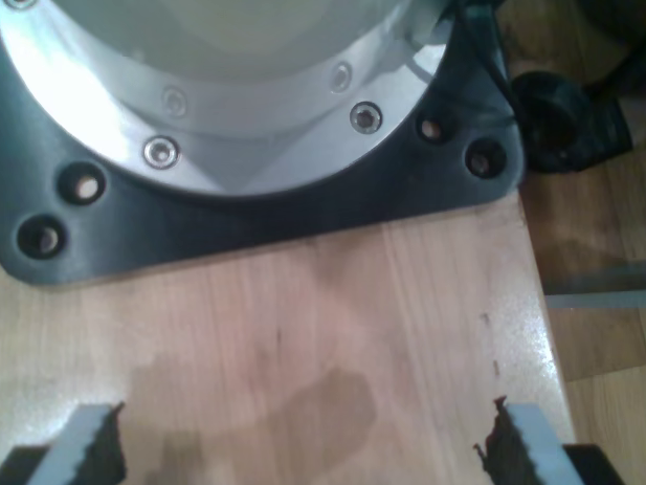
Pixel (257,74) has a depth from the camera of 4 inches.
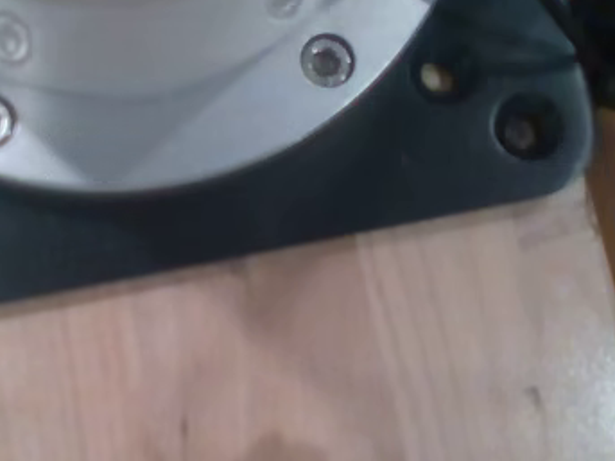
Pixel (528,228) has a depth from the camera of 8 inches.
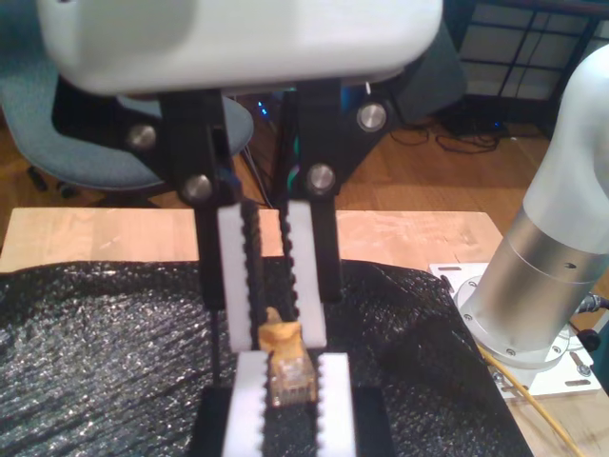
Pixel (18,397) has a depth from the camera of 16 inches.
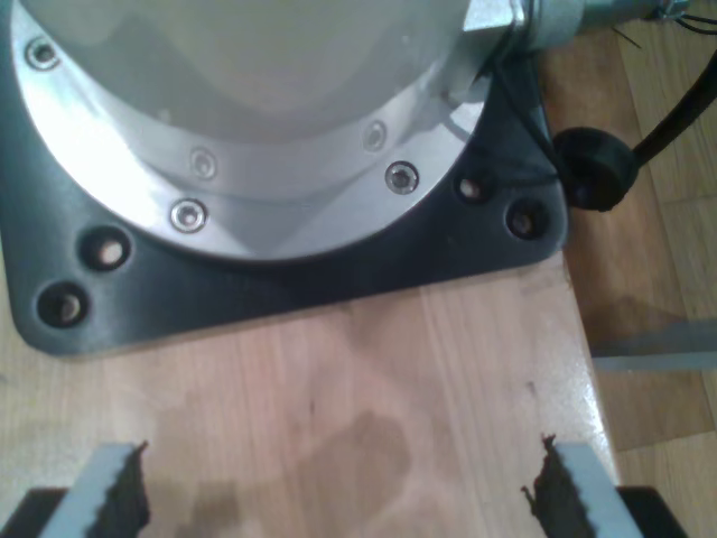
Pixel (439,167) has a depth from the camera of 7 inches.
